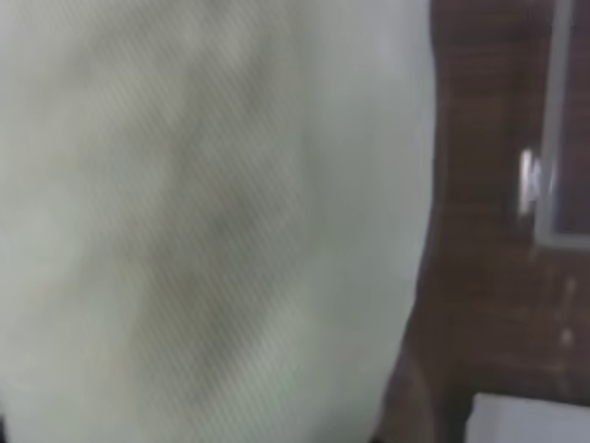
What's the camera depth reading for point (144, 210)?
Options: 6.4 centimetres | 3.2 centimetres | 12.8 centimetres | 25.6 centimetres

6.4 centimetres

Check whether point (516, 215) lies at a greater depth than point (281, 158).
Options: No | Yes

Yes

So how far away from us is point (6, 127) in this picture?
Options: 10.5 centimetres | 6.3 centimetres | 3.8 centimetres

6.3 centimetres

